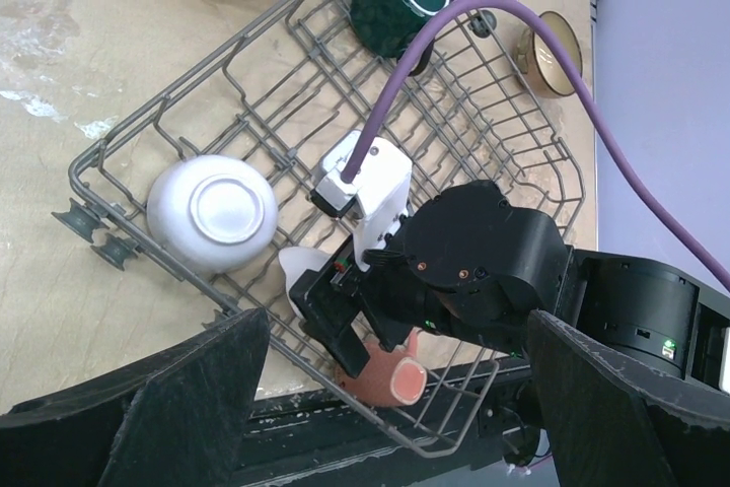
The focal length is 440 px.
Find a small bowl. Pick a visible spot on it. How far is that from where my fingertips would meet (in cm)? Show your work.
Where the fingertips would meet: at (396, 318), depth ≈ 14.8 cm
Small bowl: at (211, 202), depth ≈ 36.2 cm
Forward = object depth − fingertip depth = 36.2 − 14.8 = 21.4 cm
Right of the fingertips ≈ -16.5 cm
Down from the fingertips ≈ -6.0 cm
Total distance = √(forward² + right² + down²) = √(21.4² + (-16.5)² + (-6.0)²) = 27.7 cm
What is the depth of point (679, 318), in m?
0.219
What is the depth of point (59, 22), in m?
0.350
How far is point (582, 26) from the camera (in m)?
0.842
